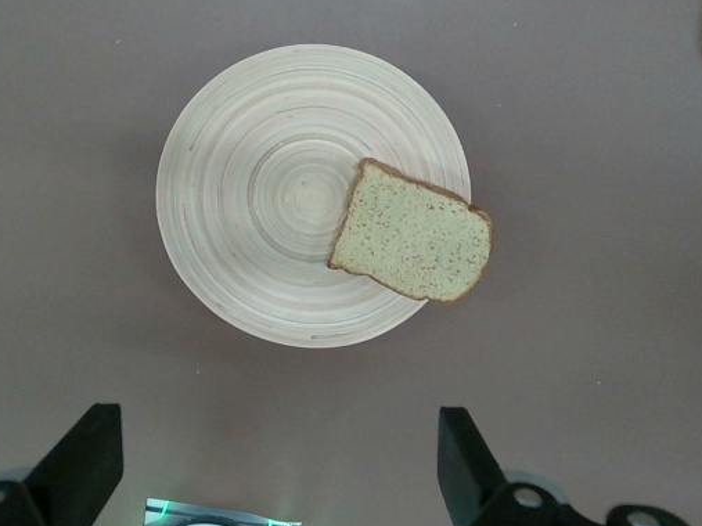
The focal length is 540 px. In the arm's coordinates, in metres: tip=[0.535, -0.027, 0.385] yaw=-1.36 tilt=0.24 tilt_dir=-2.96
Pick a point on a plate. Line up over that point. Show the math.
Plate: pixel (272, 208)
Spot straight below the gripper: (308, 152)
Gap right in the picture ≈ -0.039 m
Gap up in the picture ≈ -0.056 m
Picture right, in the arm's axes = (cos(yaw), sin(yaw)) = (cos(-1.36), sin(-1.36)) = (0.209, -0.978)
Picture up, in the arm's axes = (-sin(yaw), cos(yaw)) = (0.978, 0.209)
Move = gap right × picture right + gap up × picture up = -0.039 × (0.209, -0.978) + (-0.056) × (0.978, 0.209) = (-0.063, 0.026) m
Target = tip + move = (0.535, -0.027) + (-0.063, 0.026) = (0.472, -0.001) m
Distance to move = √((-0.063)² + 0.026²) = 0.068 m
Lined up before the move (within 0.02 m)? 0.068 ≥ 0.02, so no
